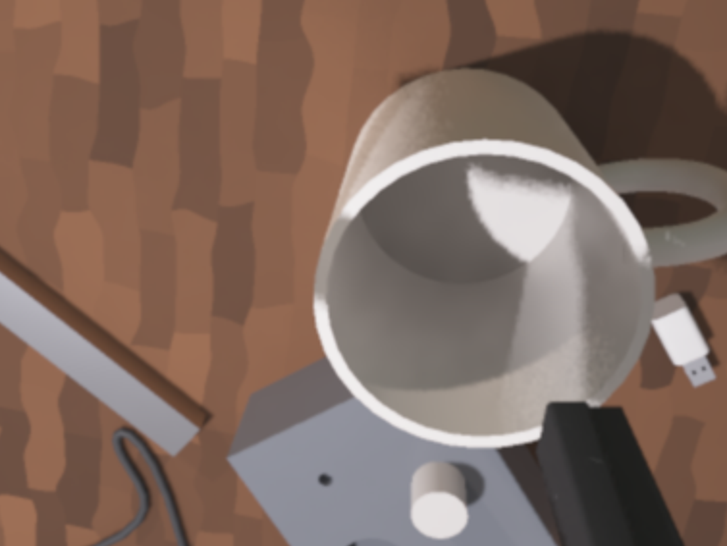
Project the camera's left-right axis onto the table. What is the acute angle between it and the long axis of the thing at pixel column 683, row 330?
Roughly 60°.
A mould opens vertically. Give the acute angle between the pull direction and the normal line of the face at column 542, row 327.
Roughly 90°.
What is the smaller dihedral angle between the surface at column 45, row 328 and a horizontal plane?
Roughly 0°.
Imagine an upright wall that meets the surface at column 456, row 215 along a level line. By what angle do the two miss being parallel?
Roughly 90°.
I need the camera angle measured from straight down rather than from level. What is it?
Roughly 23°.
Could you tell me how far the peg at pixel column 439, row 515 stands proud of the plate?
Roughly 1.7 centimeters.
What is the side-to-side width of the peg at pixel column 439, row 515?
Roughly 1.8 centimeters.
